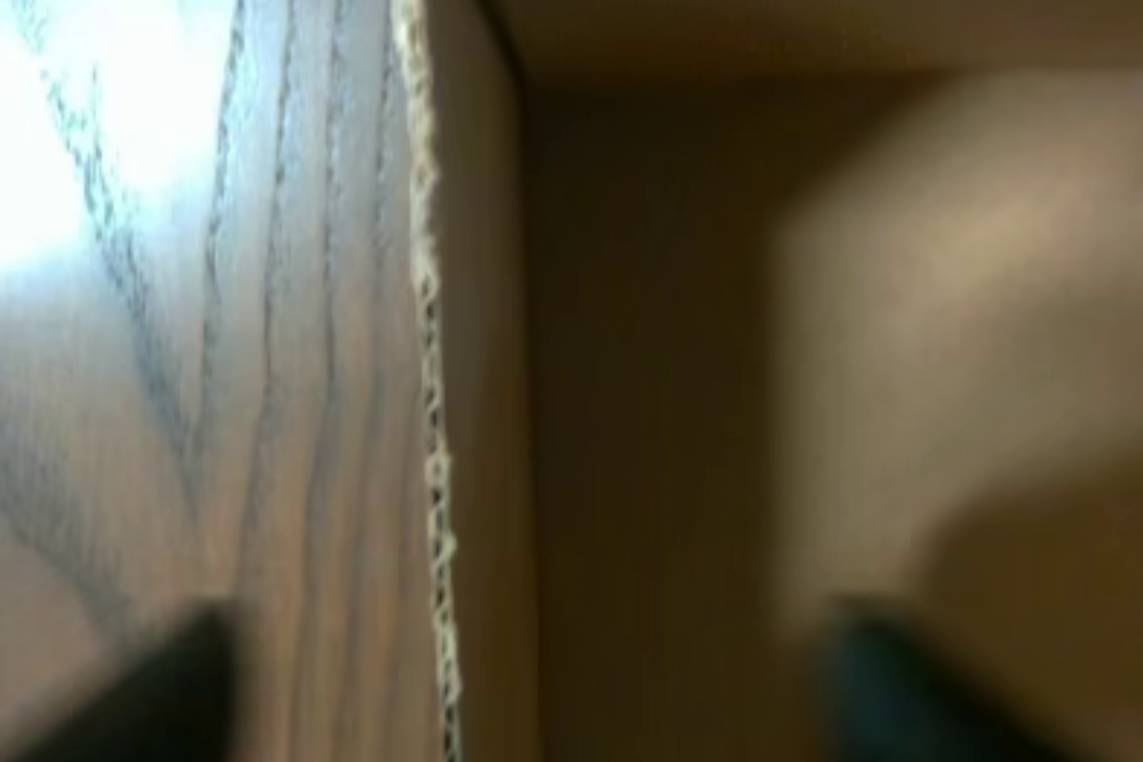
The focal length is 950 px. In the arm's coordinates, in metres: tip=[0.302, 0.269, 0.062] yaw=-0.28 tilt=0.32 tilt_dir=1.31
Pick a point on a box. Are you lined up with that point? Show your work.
Box: pixel (940, 109)
Spot straight below the gripper: (534, 475)
Offset right in the picture ≈ 0.068 m
Offset up in the picture ≈ 0.064 m
Picture right, in the arm's axes = (cos(yaw), sin(yaw)) = (cos(-0.28), sin(-0.28)) = (0.961, -0.276)
Picture up, in the arm's axes = (-sin(yaw), cos(yaw)) = (0.276, 0.961)
Move = offset right × picture right + offset up × picture up = 0.068 × (0.961, -0.276) + 0.064 × (0.276, 0.961) = (0.083, 0.043) m
New position = tip + move = (0.302, 0.269) + (0.083, 0.043) = (0.385, 0.312) m
Length of the move = √(0.083² + 0.043²) = 0.093 m
Lined up (within 0.02 m)? 0.093 ≥ 0.02, so no
